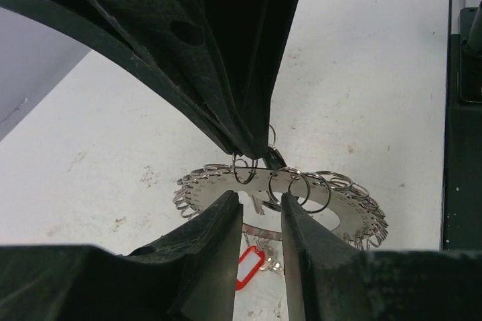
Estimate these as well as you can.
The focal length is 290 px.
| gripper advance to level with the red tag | 2.8 centimeters |
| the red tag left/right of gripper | left |
